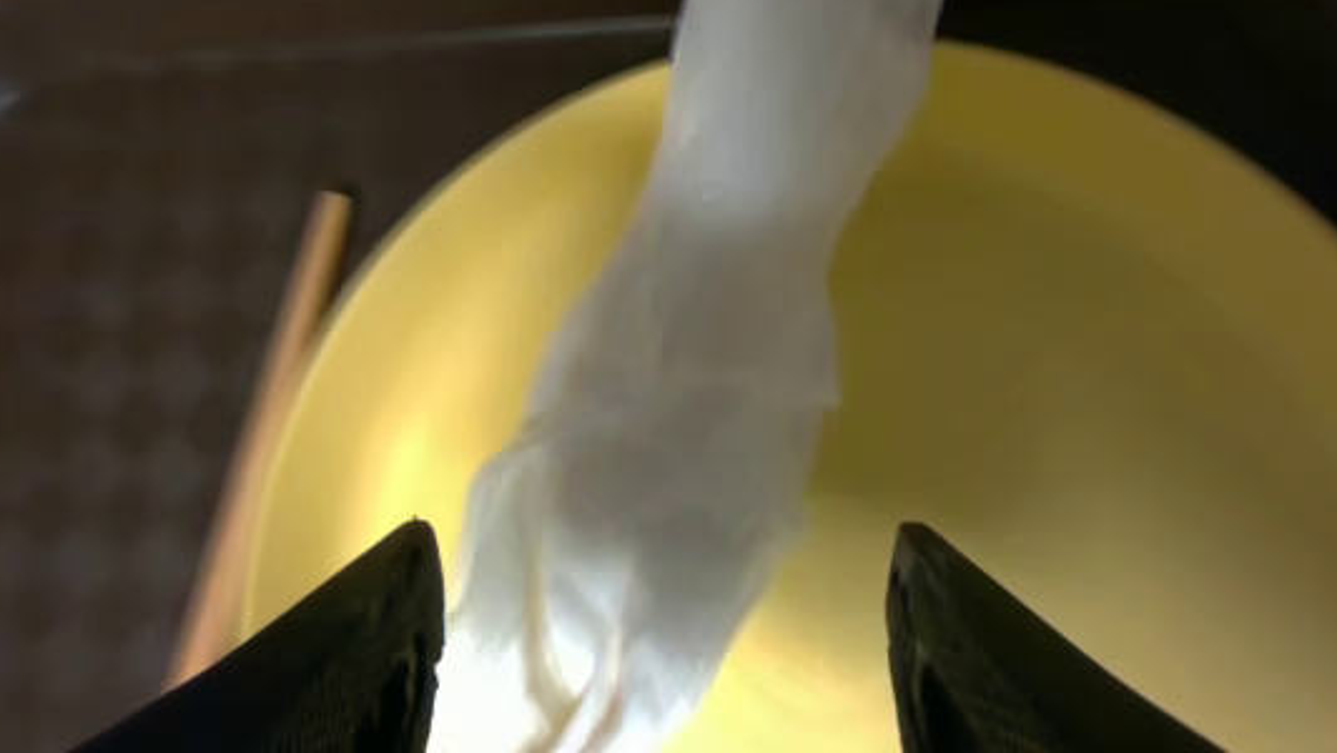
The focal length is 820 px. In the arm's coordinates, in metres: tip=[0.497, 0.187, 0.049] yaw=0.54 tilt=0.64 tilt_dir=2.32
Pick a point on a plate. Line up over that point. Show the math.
Plate: at (1150, 387)
Where the gripper would land: (684, 566)
Error right in the image ≈ 0.073 m
Error up in the image ≈ 0.028 m
Image right, in the arm's axes = (cos(yaw), sin(yaw)) = (cos(0.54), sin(0.54)) = (0.858, 0.514)
Image up, in the arm's axes = (-sin(yaw), cos(yaw)) = (-0.514, 0.858)
Move = error right × image right + error up × image up = 0.073 × (0.858, 0.514) + 0.028 × (-0.514, 0.858) = (0.048, 0.062) m
New position = tip + move = (0.497, 0.187) + (0.048, 0.062) = (0.545, 0.249) m
Distance to move = √(0.048² + 0.062²) = 0.078 m
Lined up before moving (within 0.02 m)? 0.078 ≥ 0.02, so no
